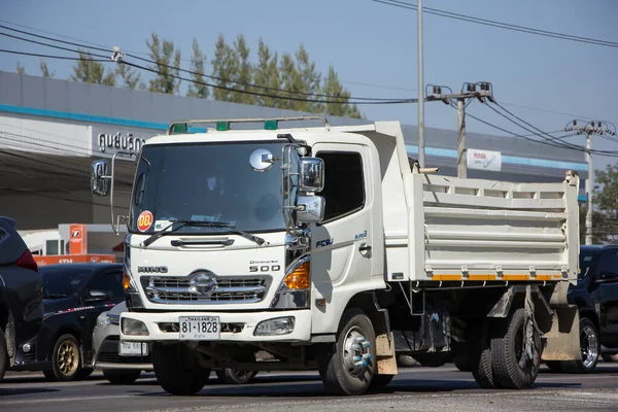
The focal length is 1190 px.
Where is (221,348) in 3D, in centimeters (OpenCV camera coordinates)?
(-83, 137, 1141)

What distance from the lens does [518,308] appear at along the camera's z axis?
44.6 feet

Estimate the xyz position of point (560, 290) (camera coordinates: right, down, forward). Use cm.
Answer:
(300, 101, 1418)

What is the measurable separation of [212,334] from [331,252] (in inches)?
53.7

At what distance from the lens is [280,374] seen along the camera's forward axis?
61.2 feet

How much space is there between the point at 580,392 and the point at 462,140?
1267 inches

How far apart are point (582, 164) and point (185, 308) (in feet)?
198

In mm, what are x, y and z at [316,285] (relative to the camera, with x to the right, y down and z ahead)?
(71, 732, 10930)

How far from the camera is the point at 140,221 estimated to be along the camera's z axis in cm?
1125

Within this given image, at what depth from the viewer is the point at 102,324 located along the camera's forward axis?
51.2 feet

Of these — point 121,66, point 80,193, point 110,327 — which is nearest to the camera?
point 110,327

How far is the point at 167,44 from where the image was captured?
2837 inches

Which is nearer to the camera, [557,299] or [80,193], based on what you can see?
[557,299]

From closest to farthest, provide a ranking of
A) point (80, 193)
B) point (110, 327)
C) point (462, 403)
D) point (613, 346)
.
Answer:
point (462, 403), point (110, 327), point (613, 346), point (80, 193)

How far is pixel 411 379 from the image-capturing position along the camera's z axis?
16234 mm

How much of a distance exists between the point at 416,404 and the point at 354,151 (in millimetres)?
2738

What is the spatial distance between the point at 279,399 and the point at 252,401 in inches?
20.2

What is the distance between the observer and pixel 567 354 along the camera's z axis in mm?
13992

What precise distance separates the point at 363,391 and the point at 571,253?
385 centimetres

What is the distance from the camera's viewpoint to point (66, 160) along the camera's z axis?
148 feet

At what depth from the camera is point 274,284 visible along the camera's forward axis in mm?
10664

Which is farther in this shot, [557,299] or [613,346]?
[613,346]

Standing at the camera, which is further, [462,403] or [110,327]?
[110,327]
